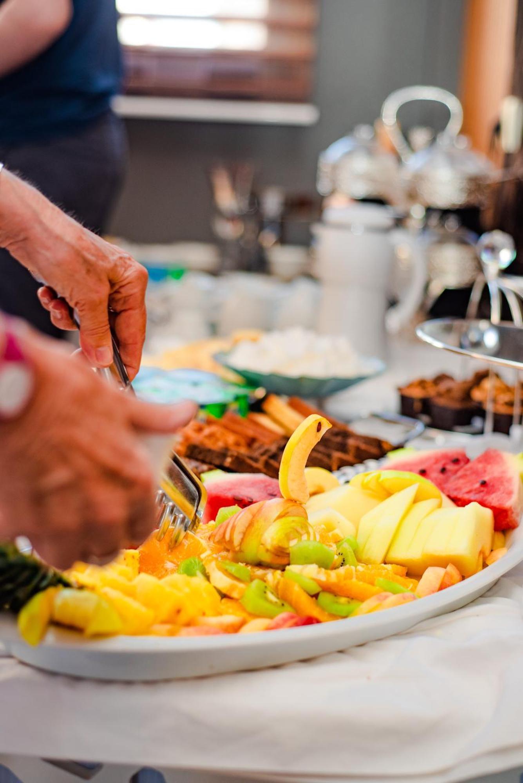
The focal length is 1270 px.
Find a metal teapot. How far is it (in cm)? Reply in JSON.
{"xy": [439, 159], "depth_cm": 223.0}
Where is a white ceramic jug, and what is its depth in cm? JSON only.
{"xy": [364, 275], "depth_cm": 207.0}
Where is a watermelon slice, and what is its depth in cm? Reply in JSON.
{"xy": [432, 465], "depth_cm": 131.5}
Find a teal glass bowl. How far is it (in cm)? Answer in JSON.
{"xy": [303, 381], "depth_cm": 168.5}
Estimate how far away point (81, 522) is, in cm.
91.6
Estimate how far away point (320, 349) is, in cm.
177.4
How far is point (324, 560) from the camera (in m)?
1.103
